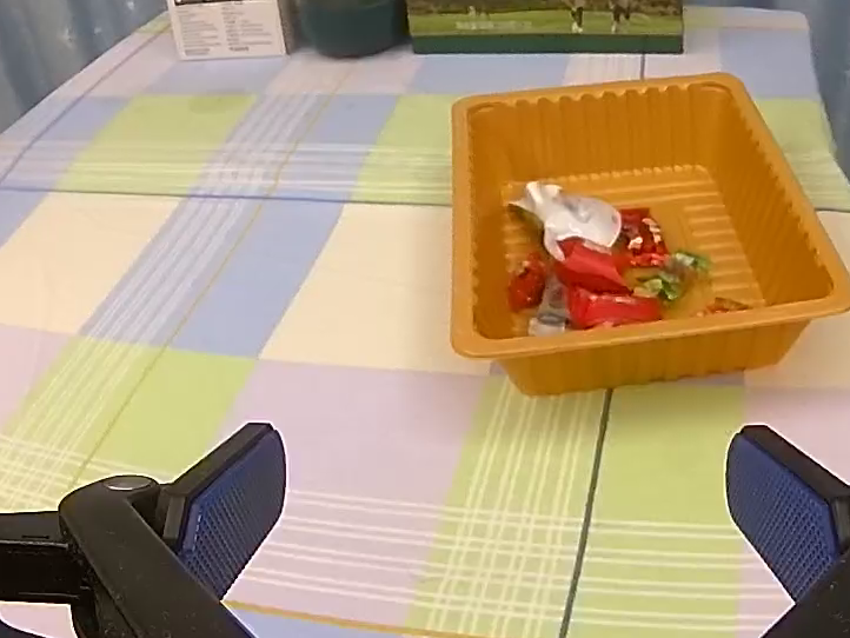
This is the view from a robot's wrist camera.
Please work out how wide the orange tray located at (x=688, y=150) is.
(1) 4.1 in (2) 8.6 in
(2)

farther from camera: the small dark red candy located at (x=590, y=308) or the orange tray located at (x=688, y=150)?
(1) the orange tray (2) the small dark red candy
(1)

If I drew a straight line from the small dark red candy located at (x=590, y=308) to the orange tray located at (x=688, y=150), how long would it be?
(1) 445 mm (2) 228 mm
(2)

